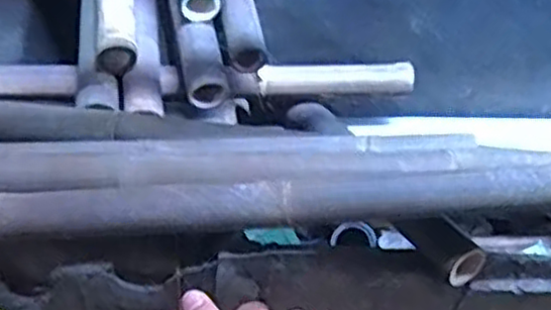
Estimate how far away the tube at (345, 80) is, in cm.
154.0
